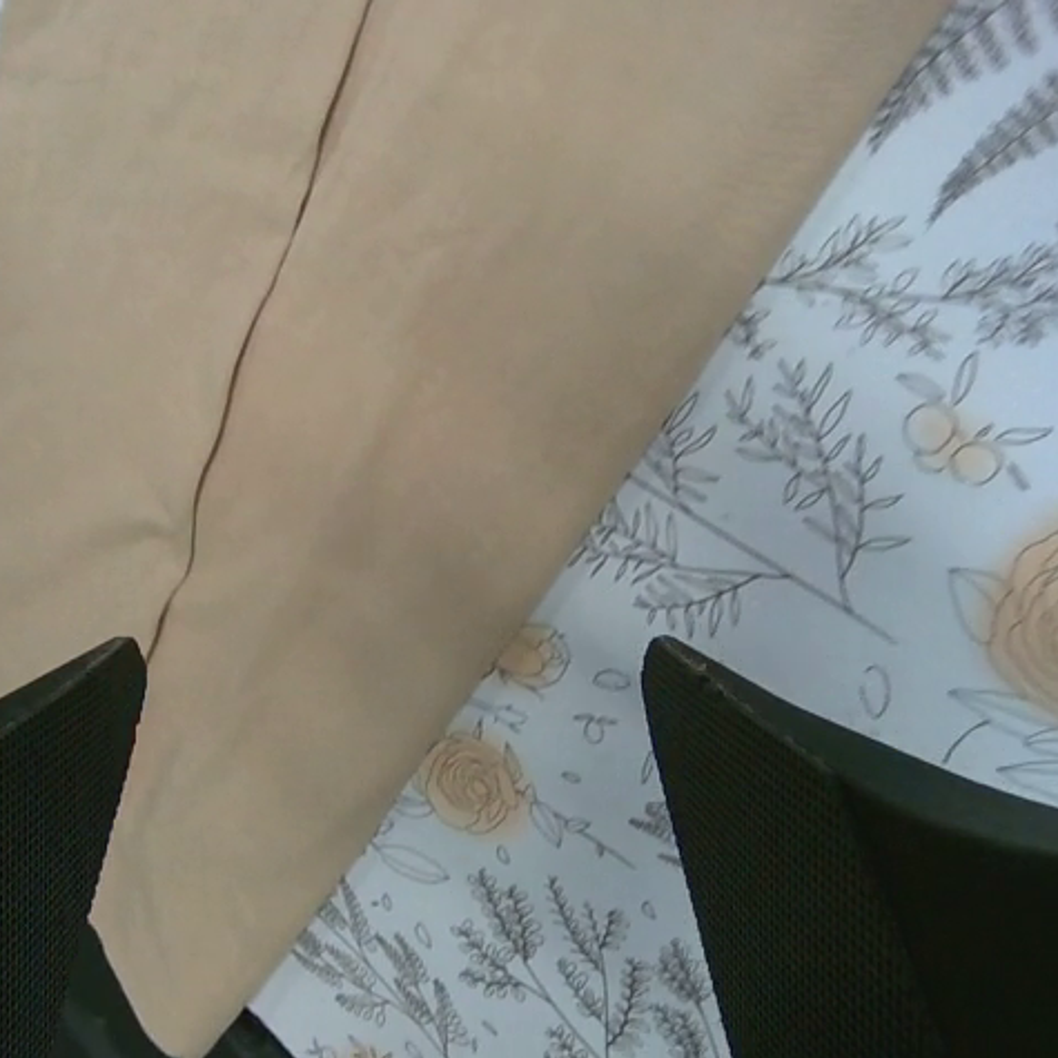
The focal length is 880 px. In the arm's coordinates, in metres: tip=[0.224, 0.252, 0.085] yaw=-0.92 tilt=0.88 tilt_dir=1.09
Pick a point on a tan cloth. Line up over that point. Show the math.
Tan cloth: pixel (560, 188)
Where the gripper would land: (529, 597)
Error right in the image ≈ 0.007 m
Error up in the image ≈ 0.093 m
Image right, in the arm's axes = (cos(yaw), sin(yaw)) = (cos(-0.92), sin(-0.92)) = (0.606, -0.796)
Image up, in the arm's axes = (-sin(yaw), cos(yaw)) = (0.796, 0.606)
Move = error right * image right + error up * image up = 0.007 * (0.606, -0.796) + 0.093 * (0.796, 0.606) = (0.078, 0.051) m
New position = tip + move = (0.224, 0.252) + (0.078, 0.051) = (0.302, 0.303) m
Length of the move = sqrt(0.078^2 + 0.051^2) = 0.093 m
Lined up before the move (within 0.02 m)? 0.093 >= 0.02, so no
